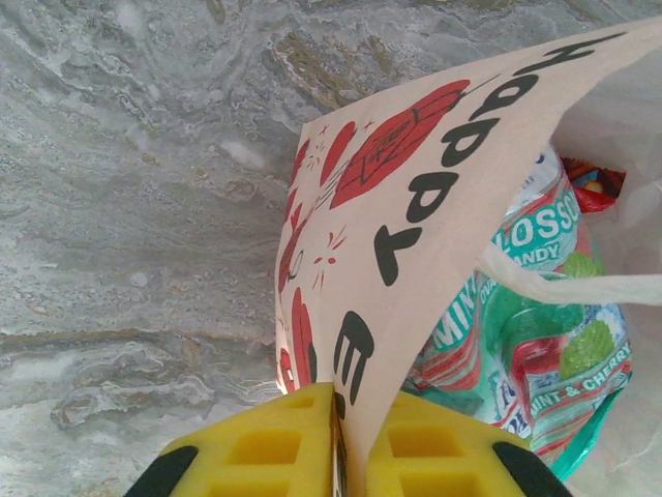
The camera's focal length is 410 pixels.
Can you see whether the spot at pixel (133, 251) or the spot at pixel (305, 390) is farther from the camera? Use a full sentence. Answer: Of the spot at pixel (133, 251) and the spot at pixel (305, 390), the one farther from the camera is the spot at pixel (133, 251).
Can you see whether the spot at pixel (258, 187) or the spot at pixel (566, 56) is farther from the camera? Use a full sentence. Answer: Of the spot at pixel (258, 187) and the spot at pixel (566, 56), the one farther from the camera is the spot at pixel (258, 187).
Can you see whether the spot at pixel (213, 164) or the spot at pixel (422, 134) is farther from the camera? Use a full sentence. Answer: Of the spot at pixel (213, 164) and the spot at pixel (422, 134), the one farther from the camera is the spot at pixel (213, 164).
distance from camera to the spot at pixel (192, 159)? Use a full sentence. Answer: Relative to the camera, the spot at pixel (192, 159) sits at a depth of 28.4 centimetres.
